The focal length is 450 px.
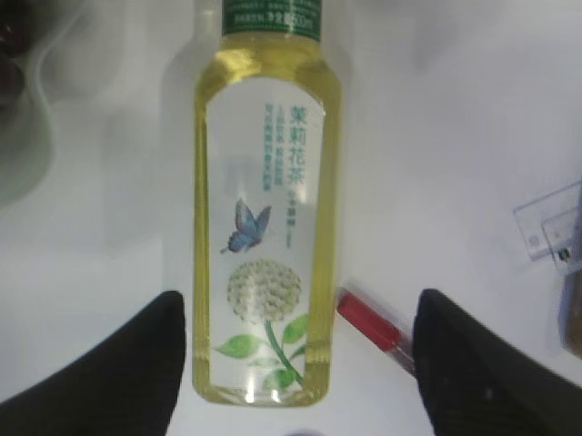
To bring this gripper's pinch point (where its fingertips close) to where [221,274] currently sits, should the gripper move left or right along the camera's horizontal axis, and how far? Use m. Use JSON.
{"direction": "left", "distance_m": 0.029}

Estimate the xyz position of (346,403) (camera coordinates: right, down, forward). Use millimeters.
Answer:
(30, 109, 245)

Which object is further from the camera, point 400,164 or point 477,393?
point 400,164

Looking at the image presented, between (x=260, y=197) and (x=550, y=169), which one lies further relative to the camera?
(x=550, y=169)

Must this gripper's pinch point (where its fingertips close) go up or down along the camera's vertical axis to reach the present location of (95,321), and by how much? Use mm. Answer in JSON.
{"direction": "down", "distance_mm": 29}

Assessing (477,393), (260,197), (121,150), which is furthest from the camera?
(121,150)

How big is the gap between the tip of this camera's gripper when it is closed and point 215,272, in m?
0.060

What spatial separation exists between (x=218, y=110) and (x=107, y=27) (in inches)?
3.66

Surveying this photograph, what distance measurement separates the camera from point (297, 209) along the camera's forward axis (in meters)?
0.167

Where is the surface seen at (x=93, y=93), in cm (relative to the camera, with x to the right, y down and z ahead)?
(-9.6, -5.3, 21.8)

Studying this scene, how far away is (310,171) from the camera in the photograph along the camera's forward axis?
6.55 inches

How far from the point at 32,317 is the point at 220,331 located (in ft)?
0.401

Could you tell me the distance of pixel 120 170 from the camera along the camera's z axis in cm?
22.4

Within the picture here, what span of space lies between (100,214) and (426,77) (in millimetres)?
176

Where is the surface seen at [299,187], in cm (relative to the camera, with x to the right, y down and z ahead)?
(0.3, -0.6, 16.6)

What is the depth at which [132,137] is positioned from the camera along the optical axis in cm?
22.2

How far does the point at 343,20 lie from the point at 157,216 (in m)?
0.133

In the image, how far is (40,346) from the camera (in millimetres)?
236

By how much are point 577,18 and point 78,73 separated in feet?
0.800

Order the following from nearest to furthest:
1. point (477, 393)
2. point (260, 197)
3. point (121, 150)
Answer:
point (477, 393)
point (260, 197)
point (121, 150)

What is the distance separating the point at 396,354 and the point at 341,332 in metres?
0.032

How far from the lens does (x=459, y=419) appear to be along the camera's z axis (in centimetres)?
9.2

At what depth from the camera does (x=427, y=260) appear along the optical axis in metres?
0.235

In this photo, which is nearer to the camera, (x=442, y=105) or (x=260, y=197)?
(x=260, y=197)

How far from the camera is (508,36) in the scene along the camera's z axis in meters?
0.220

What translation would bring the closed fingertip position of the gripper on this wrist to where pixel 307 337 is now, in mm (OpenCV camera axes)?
(4, 21, 55)

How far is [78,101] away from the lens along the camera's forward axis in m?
0.218
